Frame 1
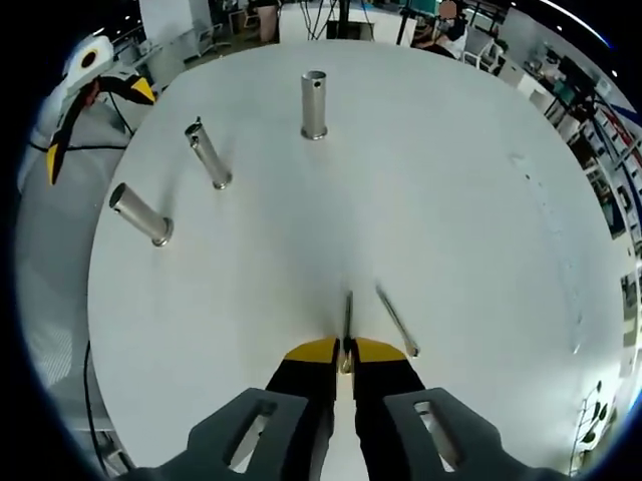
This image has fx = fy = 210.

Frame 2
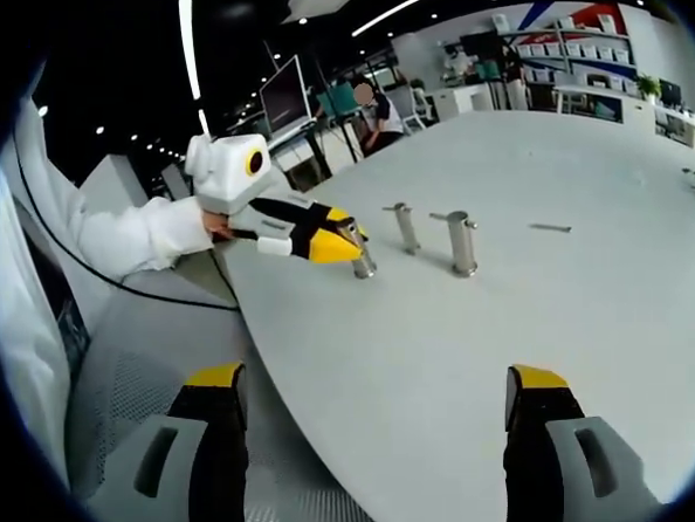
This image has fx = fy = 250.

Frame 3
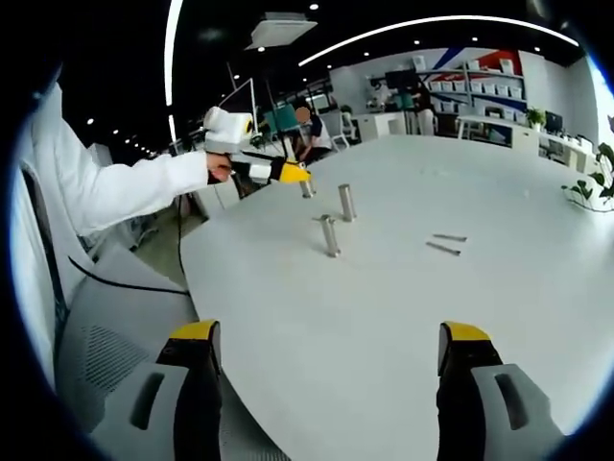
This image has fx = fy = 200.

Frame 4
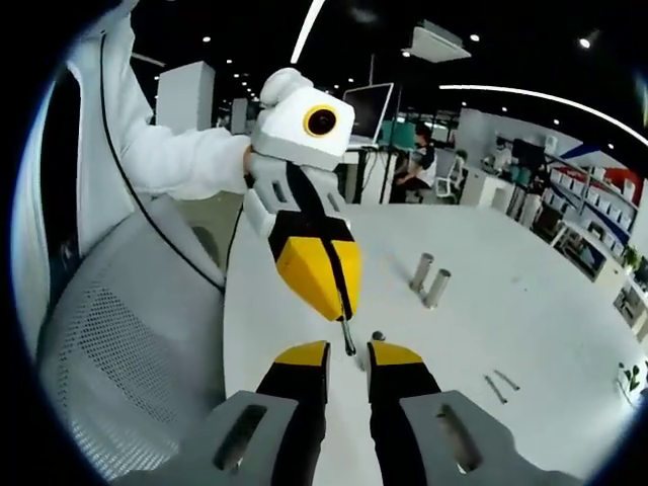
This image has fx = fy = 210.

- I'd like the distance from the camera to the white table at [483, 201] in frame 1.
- It's 0.169 m away.
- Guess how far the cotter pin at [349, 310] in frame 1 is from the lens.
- I'd say 0.130 m.
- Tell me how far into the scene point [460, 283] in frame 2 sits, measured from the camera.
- It's 0.223 m away.
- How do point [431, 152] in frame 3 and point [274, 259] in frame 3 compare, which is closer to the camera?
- The closer one is point [274, 259] in frame 3.
